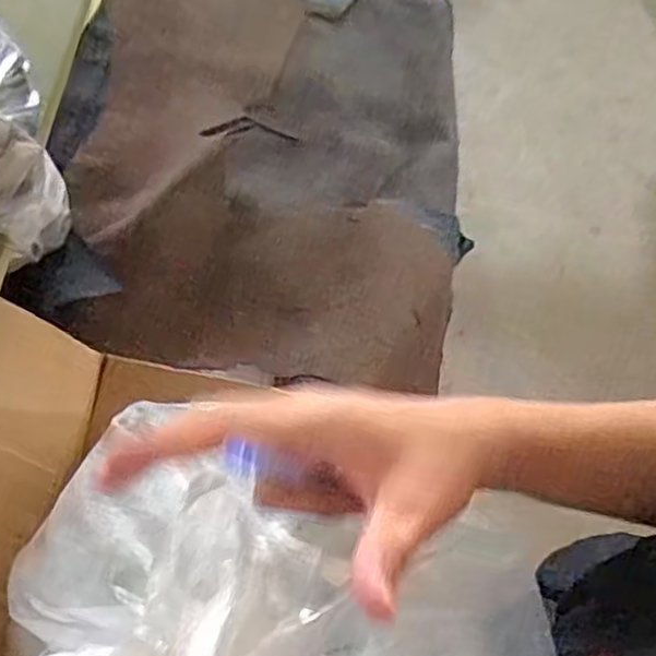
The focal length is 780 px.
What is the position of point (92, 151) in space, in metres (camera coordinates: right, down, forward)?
(-0.344, -0.251, 1.134)

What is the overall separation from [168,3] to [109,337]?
2.095 feet

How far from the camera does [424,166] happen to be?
1.093 meters

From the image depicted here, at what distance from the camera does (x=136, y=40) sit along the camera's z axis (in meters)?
1.250

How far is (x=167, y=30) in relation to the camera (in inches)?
49.78

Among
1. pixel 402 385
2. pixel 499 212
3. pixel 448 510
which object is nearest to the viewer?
pixel 448 510

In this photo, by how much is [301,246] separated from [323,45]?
0.514 m

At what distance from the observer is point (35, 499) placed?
0.620 metres

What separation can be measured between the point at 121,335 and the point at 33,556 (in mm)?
495

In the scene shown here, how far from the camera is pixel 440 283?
1.039 metres

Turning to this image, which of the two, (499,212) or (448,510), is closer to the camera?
(448,510)

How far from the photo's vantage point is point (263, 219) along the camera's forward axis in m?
1.008

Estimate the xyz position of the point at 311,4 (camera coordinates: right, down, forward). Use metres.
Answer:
(-0.032, -0.513, 1.317)

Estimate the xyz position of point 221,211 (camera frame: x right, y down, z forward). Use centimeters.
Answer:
(-13.8, -14.3, 99.2)

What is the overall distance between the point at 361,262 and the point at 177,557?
73.1 centimetres

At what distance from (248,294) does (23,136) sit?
1.407 feet

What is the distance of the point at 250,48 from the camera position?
131.8cm

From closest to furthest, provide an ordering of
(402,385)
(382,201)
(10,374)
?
(10,374)
(402,385)
(382,201)

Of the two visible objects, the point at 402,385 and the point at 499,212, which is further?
the point at 499,212

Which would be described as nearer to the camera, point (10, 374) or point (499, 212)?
point (10, 374)

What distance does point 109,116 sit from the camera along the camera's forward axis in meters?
1.170

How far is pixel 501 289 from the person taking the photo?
192.3 centimetres

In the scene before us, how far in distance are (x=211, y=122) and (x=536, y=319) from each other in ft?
3.430
